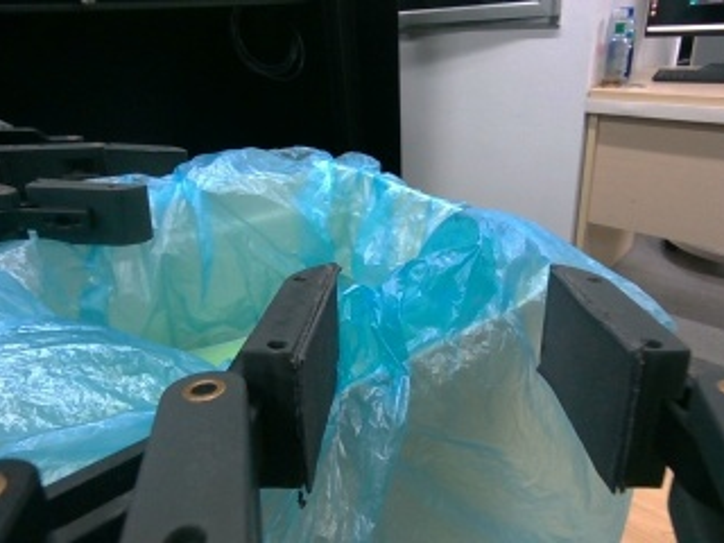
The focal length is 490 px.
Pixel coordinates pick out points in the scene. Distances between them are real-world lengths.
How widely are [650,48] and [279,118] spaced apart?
132.1 cm

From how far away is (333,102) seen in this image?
164.9 centimetres

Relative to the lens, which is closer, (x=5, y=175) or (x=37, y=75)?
(x=5, y=175)

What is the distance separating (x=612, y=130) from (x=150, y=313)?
1.495 metres

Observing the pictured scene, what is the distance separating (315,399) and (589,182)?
162.1cm

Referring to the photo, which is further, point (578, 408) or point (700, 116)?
point (700, 116)

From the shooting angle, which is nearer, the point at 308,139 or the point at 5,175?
the point at 5,175

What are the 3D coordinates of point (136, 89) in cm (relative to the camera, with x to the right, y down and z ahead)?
(-59.4, -48.4, 134.7)

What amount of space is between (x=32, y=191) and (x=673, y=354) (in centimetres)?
21.3

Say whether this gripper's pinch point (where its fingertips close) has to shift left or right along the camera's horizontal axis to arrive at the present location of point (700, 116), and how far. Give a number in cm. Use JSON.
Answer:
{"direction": "right", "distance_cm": 85.4}

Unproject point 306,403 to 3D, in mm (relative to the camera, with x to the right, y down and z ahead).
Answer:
(-8, 20, 75)

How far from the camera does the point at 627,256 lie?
194.2 centimetres

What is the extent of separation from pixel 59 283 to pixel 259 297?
0.078m

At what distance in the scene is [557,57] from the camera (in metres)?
1.393

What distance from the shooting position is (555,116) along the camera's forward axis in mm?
1470

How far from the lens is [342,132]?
1.674 m

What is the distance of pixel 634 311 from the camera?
78 millimetres

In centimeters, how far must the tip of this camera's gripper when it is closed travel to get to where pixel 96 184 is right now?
15.3

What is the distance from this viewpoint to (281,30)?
62.21 inches

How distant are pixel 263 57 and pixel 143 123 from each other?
432 millimetres

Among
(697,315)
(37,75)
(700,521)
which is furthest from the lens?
(697,315)

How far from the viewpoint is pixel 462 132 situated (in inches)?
68.31

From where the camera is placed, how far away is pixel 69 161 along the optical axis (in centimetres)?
24.8

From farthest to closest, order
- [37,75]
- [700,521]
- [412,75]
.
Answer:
[412,75], [37,75], [700,521]

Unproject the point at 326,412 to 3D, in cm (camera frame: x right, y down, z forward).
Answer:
(-0.6, 2.5, 8.8)

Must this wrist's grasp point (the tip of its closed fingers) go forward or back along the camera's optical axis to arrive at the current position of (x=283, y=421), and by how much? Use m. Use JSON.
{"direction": "back", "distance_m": 0.038}

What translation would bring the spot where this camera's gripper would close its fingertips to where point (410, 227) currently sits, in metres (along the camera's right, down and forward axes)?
(0.002, -0.026, 0.087)
